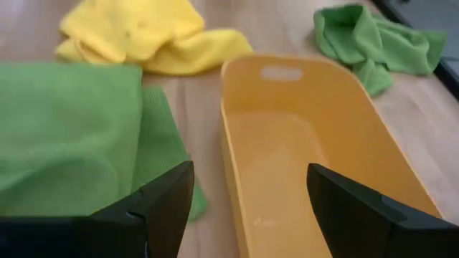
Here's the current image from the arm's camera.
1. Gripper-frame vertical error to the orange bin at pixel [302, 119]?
down by 3.1 centimetres
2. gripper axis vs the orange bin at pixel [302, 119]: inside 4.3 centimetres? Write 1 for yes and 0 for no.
0
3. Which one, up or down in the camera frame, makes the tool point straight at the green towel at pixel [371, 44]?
up
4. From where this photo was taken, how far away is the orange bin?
about 28.1 centimetres
